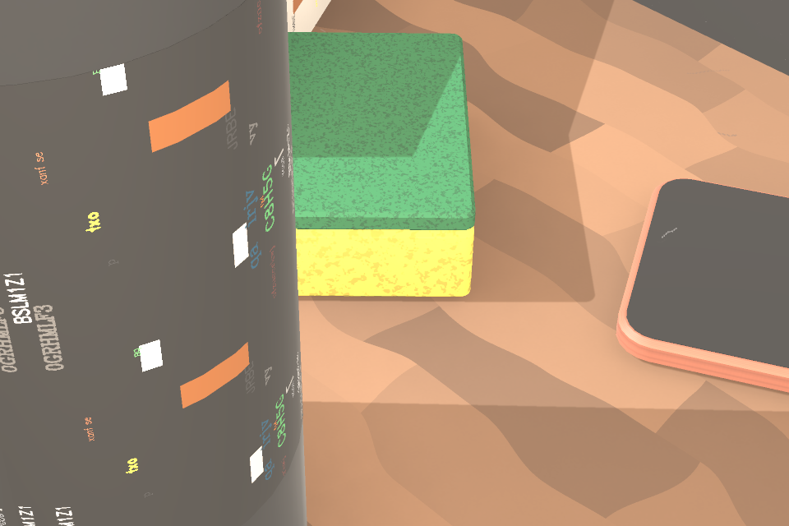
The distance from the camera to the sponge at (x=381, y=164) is 0.394 metres.
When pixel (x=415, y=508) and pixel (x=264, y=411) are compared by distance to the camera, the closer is pixel (x=264, y=411).
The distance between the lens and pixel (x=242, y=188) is 0.239 metres.
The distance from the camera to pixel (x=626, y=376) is 0.377 metres.
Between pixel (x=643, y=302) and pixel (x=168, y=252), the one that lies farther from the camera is pixel (x=643, y=302).
